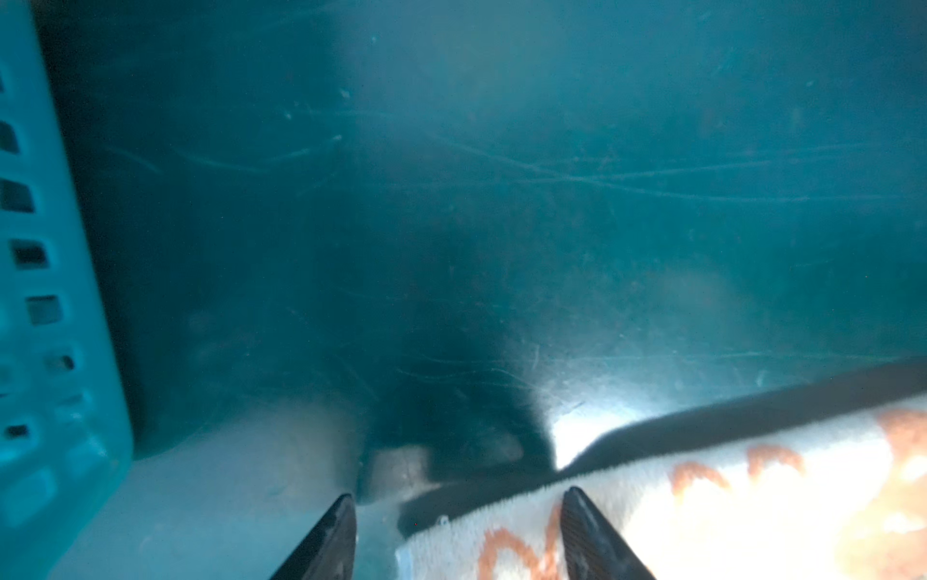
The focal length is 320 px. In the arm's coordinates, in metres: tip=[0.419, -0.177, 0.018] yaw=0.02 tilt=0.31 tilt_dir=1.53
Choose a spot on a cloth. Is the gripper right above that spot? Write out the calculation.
Cloth: pixel (752, 501)
Where the gripper would land: (455, 482)
Offset right in the image ≈ 0.094 m
Offset up in the image ≈ -0.008 m
Image right, in the arm's axes = (cos(yaw), sin(yaw)) = (cos(0.02), sin(0.02)) = (1.000, 0.020)
Image up, in the arm's axes = (-sin(yaw), cos(yaw)) = (-0.020, 1.000)
Move = offset right × image right + offset up × image up = 0.094 × (1.000, 0.020) + (-0.008) × (-0.020, 1.000) = (0.094, -0.006) m
New position = tip + move = (0.419, -0.177) + (0.094, -0.006) = (0.513, -0.183) m
Distance to move = √(0.094² + (-0.006)²) = 0.094 m
Lined up (within 0.02 m)? 0.094 ≥ 0.02, so no
